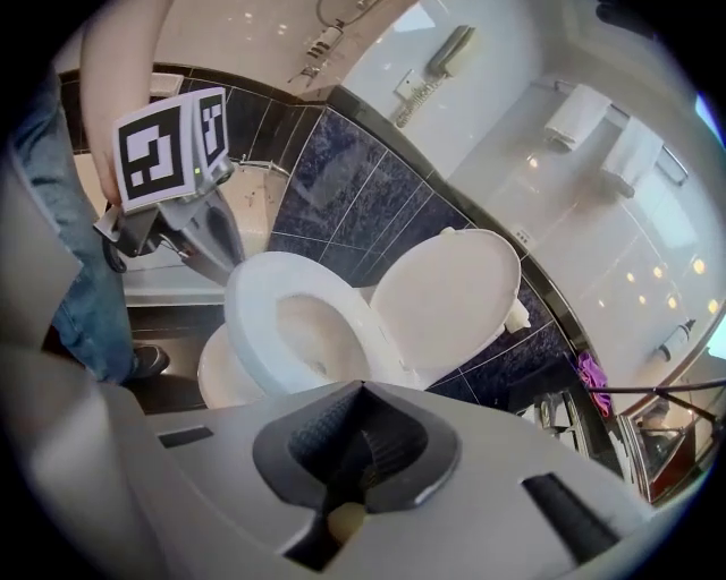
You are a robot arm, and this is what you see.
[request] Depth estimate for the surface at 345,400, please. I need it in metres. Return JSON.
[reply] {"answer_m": 0.09}
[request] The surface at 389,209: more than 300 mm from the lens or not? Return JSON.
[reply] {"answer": true}
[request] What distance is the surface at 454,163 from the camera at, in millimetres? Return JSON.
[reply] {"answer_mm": 570}
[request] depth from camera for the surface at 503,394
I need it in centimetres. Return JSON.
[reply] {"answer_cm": 49}
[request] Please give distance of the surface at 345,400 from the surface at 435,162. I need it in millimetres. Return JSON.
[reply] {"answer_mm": 787}
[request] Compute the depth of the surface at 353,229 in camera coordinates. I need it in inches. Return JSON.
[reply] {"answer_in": 27}
